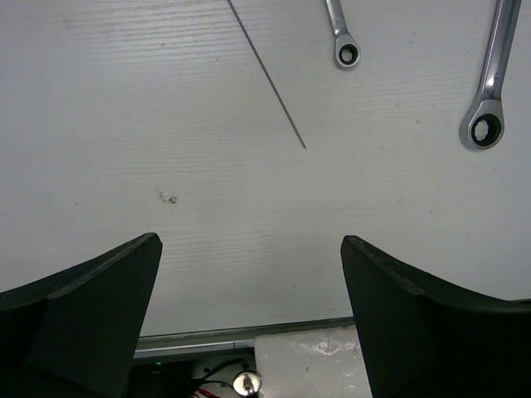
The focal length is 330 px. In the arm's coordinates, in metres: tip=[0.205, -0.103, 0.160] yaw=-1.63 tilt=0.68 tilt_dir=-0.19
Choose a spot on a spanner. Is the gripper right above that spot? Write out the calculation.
Spanner: at (485, 108)
Where the gripper would land: (239, 189)
Error right in the image ≈ 0.219 m
Error up in the image ≈ 0.072 m
Image right, in the arm's axes = (cos(yaw), sin(yaw)) = (cos(-1.63), sin(-1.63)) = (-0.059, -0.998)
Image up, in the arm's axes = (-sin(yaw), cos(yaw)) = (0.998, -0.059)
Move = error right * image right + error up * image up = 0.219 * (-0.059, -0.998) + 0.072 * (0.998, -0.059) = (0.059, -0.223) m
Target = tip + move = (0.205, -0.103) + (0.059, -0.223) = (0.264, -0.326) m
Distance to move = sqrt(0.059^2 + (-0.223)^2) = 0.231 m
Lined up (within 0.02 m)? 0.231 >= 0.02, so no
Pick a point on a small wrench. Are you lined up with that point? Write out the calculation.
Small wrench: at (347, 49)
Where the gripper would land: (239, 189)
Error right in the image ≈ 0.091 m
Error up in the image ≈ 0.120 m
Image right, in the arm's axes = (cos(yaw), sin(yaw)) = (cos(-1.63), sin(-1.63)) = (-0.059, -0.998)
Image up, in the arm's axes = (-sin(yaw), cos(yaw)) = (0.998, -0.059)
Move = error right * image right + error up * image up = 0.091 * (-0.059, -0.998) + 0.120 * (0.998, -0.059) = (0.114, -0.098) m
Target = tip + move = (0.205, -0.103) + (0.114, -0.098) = (0.319, -0.201) m
Distance to move = sqrt(0.114^2 + (-0.098)^2) = 0.150 m
Lined up (within 0.02 m)? 0.150 >= 0.02, so no
